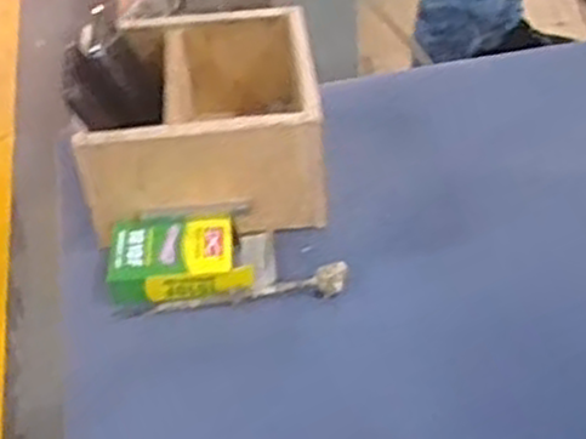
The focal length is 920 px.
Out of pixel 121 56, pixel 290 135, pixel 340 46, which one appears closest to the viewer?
pixel 290 135

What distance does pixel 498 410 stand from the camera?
816mm

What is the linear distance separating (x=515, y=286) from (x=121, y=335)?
366 mm

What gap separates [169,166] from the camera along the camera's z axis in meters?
0.812

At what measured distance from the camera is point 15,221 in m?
1.998

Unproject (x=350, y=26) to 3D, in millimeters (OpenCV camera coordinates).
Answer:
(99, -336, 1592)

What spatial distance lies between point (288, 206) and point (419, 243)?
127mm

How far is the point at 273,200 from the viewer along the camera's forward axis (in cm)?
85.9

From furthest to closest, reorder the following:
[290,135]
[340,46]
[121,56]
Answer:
1. [340,46]
2. [121,56]
3. [290,135]

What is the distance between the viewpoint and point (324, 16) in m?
1.602

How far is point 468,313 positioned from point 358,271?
0.111m

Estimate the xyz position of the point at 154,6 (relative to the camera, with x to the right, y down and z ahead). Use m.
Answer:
(-0.355, -0.546, 2.344)

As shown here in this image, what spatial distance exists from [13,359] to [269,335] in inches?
42.65

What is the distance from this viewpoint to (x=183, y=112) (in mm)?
902

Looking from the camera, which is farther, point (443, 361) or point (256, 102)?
point (256, 102)

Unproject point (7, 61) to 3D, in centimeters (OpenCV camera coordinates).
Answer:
(-75.1, -41.7, 241.2)

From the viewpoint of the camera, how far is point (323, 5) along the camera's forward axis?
5.193 feet

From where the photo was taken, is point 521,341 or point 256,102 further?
point 256,102

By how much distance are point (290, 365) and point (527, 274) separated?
0.817ft

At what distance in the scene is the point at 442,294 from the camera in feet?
2.789

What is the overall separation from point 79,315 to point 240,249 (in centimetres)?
15.8

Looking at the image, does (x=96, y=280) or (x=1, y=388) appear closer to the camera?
(x=96, y=280)

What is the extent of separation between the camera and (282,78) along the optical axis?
985 millimetres
